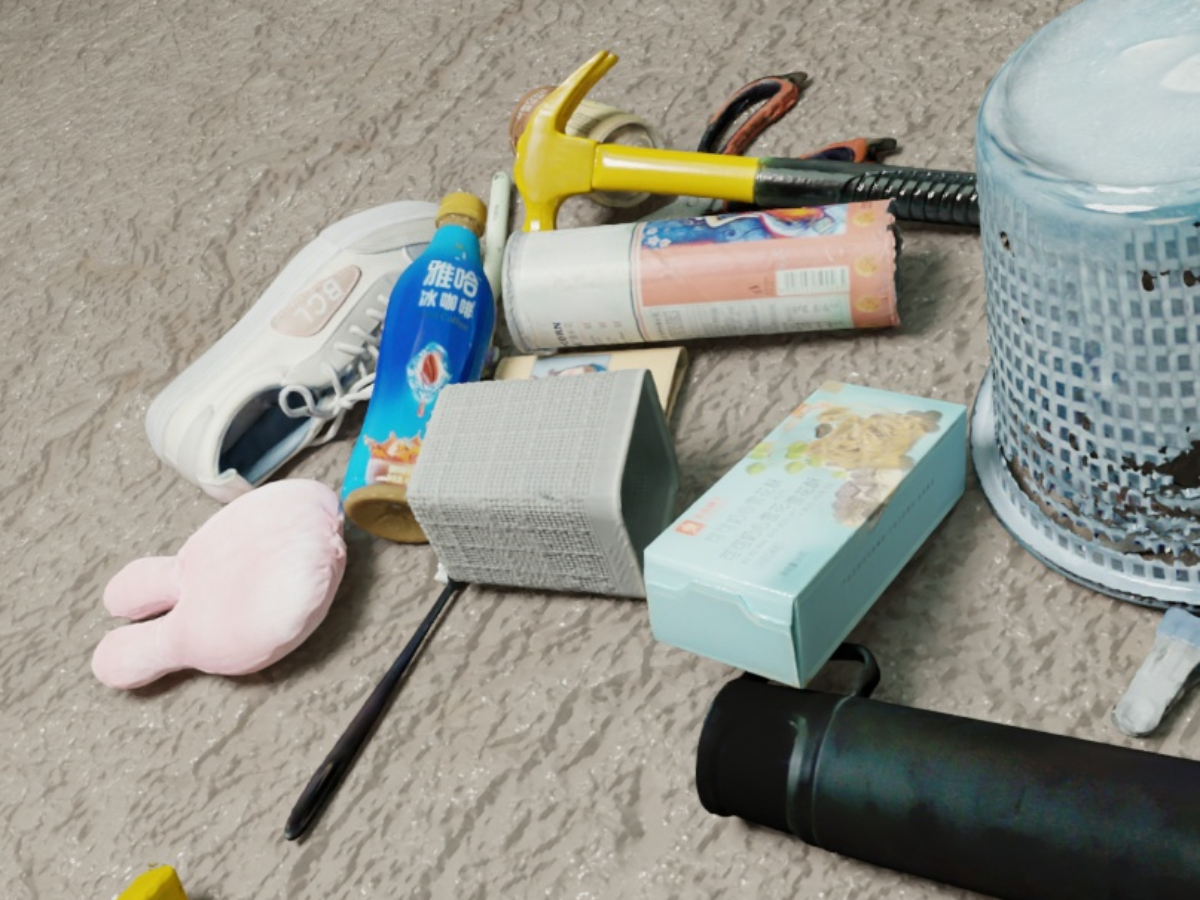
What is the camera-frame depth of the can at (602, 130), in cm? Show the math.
Edges: (518, 99), (660, 147)
Physical size across the view ~ 9.8 cm
Apparent size = sqrt((660 - 518)**2 + (147 - 99)**2) = 150 px
Focal length ~ 1360 px
Distance from the camera = focal length * physical size / apparent size = 1360 * 9.8 / 150 = 88.9 cm
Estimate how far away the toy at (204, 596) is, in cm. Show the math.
Edges: (92, 671), (344, 520)
Physical size across the view ~ 16.4 cm
Apparent size = sqrt((344 - 92)**2 + (671 - 520)**2) = 294 px
Distance from the camera = focal length * physical size / apparent size = 1360 * 16.4 / 294 = 75.9 cm
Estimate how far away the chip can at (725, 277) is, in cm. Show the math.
Edges: (503, 292), (897, 264)
Physical size across the view ~ 22.0 cm
Apparent size = sqrt((897 - 503)**2 + (292 - 264)**2) = 395 px
Distance from the camera = focal length * physical size / apparent size = 1360 * 22.0 / 395 = 75.7 cm
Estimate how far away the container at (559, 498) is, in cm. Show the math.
Edges: (407, 484), (677, 484)
Physical size across the view ~ 13.7 cm
Apparent size = 677 - 407 = 270 px
Distance from the camera = focal length * physical size / apparent size = 1360 * 13.7 / 270 = 69.0 cm
